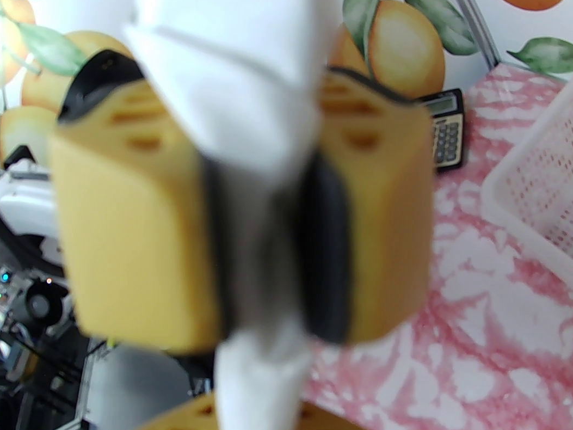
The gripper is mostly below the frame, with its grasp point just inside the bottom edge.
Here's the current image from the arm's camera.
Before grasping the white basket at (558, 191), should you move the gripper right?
Yes
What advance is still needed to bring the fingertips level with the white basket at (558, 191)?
That'd be 9.9 in.
